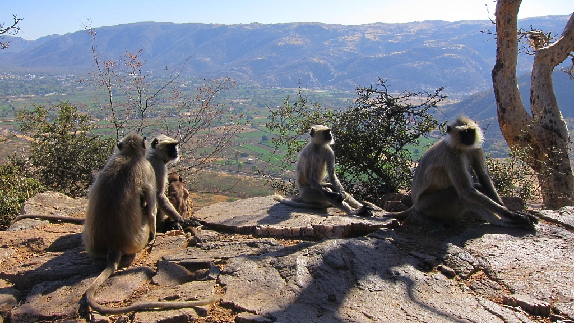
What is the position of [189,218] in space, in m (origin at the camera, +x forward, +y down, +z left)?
(5.23, 0.80, 1.38)

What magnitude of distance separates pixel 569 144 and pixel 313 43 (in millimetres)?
75310

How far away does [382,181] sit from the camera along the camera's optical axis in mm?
7020

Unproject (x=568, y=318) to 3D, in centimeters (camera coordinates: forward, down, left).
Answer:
(271, 114, -205)

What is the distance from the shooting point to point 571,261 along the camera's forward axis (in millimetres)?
3451

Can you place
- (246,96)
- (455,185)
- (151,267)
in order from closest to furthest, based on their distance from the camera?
(151,267) → (455,185) → (246,96)

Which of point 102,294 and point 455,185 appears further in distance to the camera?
point 455,185

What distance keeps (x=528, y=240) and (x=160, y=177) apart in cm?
422

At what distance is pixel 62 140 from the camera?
7527mm

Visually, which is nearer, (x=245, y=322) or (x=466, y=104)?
(x=245, y=322)

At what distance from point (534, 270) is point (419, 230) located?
137 cm

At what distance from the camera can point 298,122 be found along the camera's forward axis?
787 cm

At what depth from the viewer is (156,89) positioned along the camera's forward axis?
11711 mm

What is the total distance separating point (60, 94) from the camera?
2705cm

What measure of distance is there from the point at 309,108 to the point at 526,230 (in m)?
4.99

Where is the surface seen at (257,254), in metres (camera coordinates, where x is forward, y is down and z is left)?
(3.71, 0.93, 0.30)

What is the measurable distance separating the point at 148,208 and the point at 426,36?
82.1 metres

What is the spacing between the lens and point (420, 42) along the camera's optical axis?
68562 millimetres

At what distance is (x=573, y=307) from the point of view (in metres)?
2.79

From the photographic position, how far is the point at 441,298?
9.56 ft

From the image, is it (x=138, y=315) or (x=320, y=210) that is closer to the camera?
(x=138, y=315)

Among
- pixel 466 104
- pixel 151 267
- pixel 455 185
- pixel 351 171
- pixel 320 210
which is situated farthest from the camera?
pixel 466 104

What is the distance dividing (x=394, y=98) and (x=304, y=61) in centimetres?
5010
